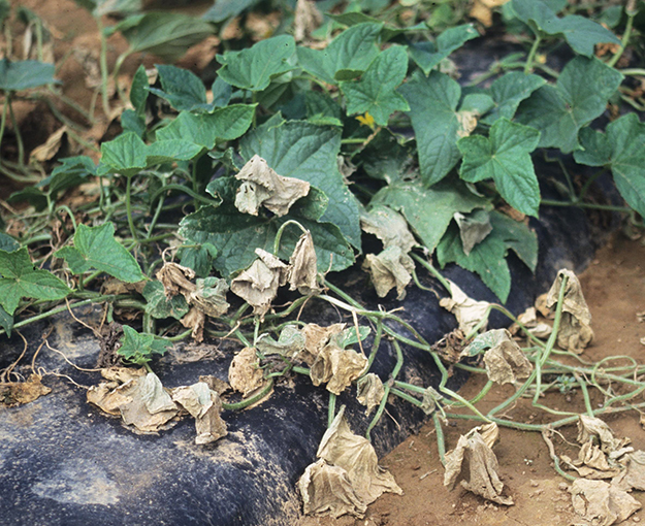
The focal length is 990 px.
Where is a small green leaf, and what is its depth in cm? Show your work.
Location: (429, 206)
Opposite edges: (371, 203), (487, 207)
Size in the image = √((487 - 371)² + (207 - 203)²) = 116 px
Physical size ≈ 12.5 cm
Distance from the camera = focal length · physical size / size in the image = 990 · 12.5 / 116 = 106.7 cm
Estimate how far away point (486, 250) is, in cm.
106.7
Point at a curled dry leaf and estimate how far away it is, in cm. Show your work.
Location: (572, 314)
Opposite edges: (562, 269), (579, 353)
Size in the image = √((579 - 562)² + (353 - 269)²) = 86 px
Physical size ≈ 8.6 cm
Distance from the camera = focal length · physical size / size in the image = 990 · 8.6 / 86 = 99.0 cm
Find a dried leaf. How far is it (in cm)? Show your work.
Location: (356, 460)
Opposite edges: (329, 427), (399, 494)
Size in the image = √((399 - 329)² + (494 - 427)²) = 97 px
Physical size ≈ 8.2 cm
Distance from the camera = focal length · physical size / size in the image = 990 · 8.2 / 97 = 83.7 cm
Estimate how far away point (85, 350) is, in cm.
90.5
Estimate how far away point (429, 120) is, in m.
1.07
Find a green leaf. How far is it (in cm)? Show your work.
Location: (260, 236)
Opposite edges: (180, 228), (351, 249)
Size in the image = √((351 - 180)² + (249 - 228)²) = 172 px
Physical size ≈ 16.6 cm
Distance from the camera = focal length · physical size / size in the image = 990 · 16.6 / 172 = 95.5 cm
